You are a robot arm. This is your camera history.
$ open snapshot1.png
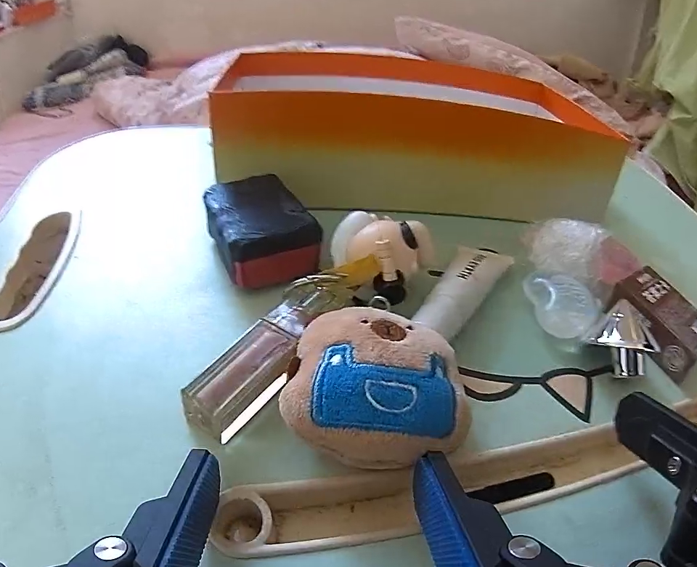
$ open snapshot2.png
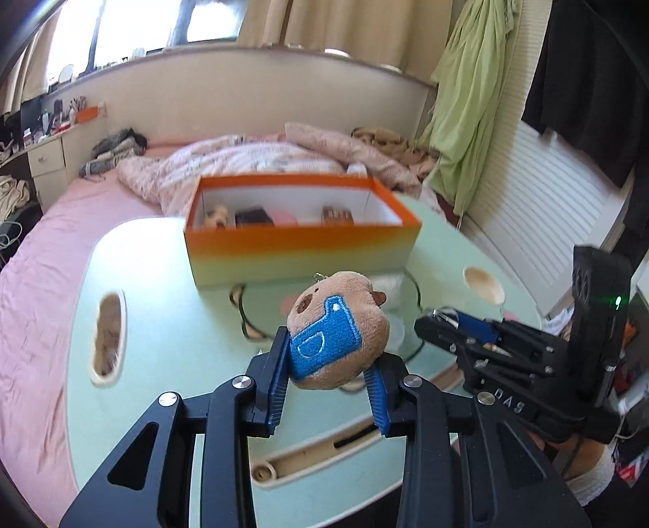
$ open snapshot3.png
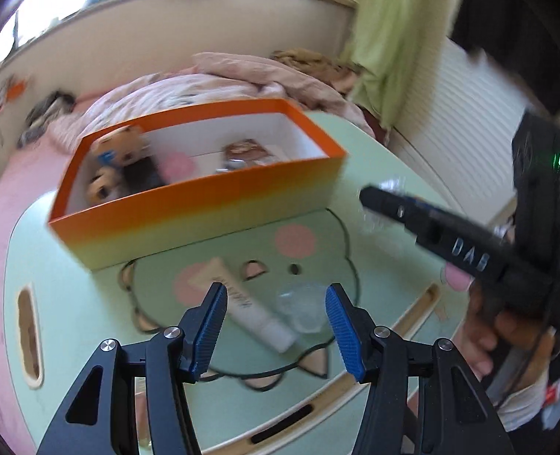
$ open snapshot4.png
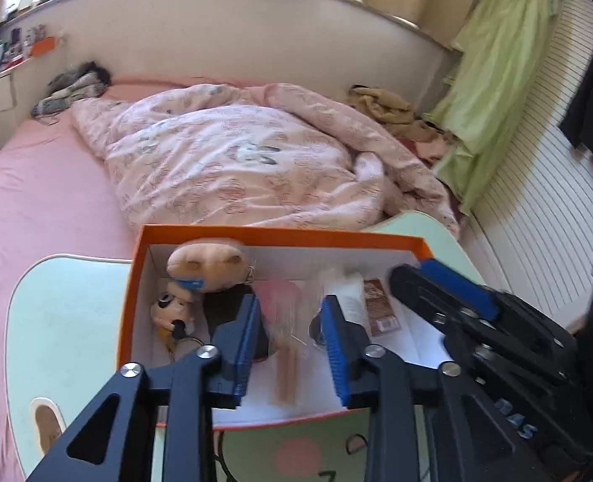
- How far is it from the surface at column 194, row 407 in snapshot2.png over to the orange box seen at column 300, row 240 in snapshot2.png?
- 174 millimeters.
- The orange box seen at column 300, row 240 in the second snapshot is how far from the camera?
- 221 millimeters.
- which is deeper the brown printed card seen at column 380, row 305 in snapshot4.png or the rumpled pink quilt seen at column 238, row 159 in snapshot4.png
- The rumpled pink quilt.
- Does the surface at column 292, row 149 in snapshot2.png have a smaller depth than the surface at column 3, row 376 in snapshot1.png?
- No.
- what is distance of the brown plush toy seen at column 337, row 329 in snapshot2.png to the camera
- 94 millimeters.
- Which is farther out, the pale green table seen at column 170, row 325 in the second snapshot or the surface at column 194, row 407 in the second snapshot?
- The pale green table seen at column 170, row 325 in the second snapshot.
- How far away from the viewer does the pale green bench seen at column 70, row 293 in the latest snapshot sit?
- 161 millimeters.
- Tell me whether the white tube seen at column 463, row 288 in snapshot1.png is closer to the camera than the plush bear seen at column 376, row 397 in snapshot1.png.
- No.
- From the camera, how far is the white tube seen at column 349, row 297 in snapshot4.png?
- 200 millimeters.
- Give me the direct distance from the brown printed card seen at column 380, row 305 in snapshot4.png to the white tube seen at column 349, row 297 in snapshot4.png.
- 42 millimeters.
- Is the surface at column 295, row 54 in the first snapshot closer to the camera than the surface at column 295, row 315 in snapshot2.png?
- No.
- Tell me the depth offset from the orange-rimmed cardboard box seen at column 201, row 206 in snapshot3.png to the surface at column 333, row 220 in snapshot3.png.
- 73 millimeters.
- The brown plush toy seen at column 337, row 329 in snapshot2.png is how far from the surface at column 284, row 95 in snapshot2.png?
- 1335 millimeters.
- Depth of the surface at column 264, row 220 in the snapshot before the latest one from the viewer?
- 198 millimeters.
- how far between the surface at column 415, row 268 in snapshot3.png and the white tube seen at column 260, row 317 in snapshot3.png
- 162 millimeters.
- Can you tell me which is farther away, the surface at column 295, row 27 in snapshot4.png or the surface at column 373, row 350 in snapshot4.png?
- The surface at column 295, row 27 in snapshot4.png.
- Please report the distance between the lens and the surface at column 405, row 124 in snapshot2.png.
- 1199 millimeters.
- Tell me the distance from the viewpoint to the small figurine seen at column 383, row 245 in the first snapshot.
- 167 millimeters.
